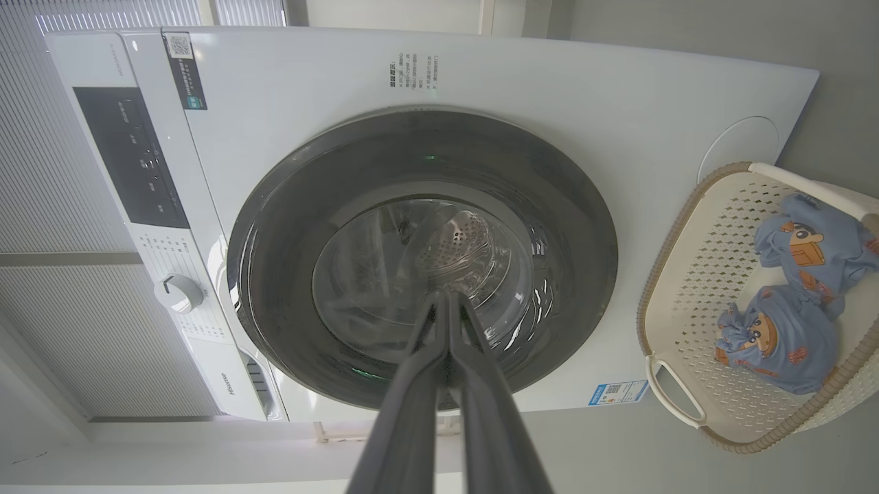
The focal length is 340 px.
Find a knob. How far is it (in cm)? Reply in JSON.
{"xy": [180, 293], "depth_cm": 43.2}
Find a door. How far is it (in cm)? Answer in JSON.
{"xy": [275, 226], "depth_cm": 35.1}
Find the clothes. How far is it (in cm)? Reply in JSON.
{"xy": [797, 294], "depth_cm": 36.8}
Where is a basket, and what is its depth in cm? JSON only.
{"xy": [686, 274], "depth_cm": 46.8}
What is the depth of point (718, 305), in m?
0.491
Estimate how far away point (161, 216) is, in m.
0.391
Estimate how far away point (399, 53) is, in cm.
31.7
